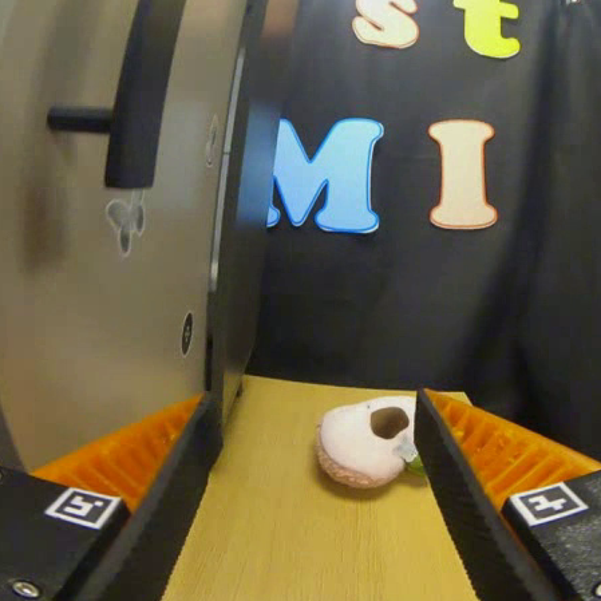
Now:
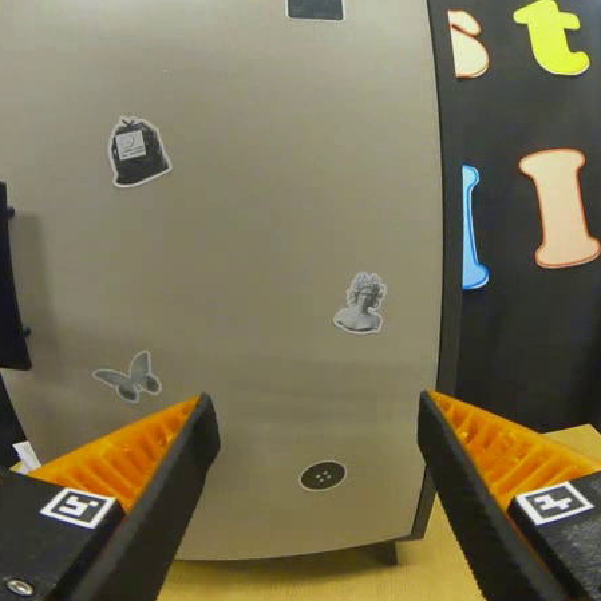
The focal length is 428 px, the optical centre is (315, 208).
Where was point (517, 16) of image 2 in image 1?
[457, 1]
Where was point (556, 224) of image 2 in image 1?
[455, 188]
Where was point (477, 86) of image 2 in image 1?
[401, 56]
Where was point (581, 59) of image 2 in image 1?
[512, 45]
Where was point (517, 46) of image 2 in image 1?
[450, 27]
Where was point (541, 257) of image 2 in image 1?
[435, 217]
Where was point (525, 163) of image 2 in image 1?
[434, 129]
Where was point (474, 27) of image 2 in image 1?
[411, 6]
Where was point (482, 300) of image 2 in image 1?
[371, 247]
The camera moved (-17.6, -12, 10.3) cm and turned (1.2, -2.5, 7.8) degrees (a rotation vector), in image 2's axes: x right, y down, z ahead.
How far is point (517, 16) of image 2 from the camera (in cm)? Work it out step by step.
Same point in image 1: (457, 1)
Lens distortion: too large to triangulate
Depth by eye ≈ 93.4 cm
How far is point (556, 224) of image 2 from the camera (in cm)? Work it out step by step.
Same point in image 1: (455, 188)
Lens distortion: too large to triangulate
Depth by eye ≈ 83.3 cm
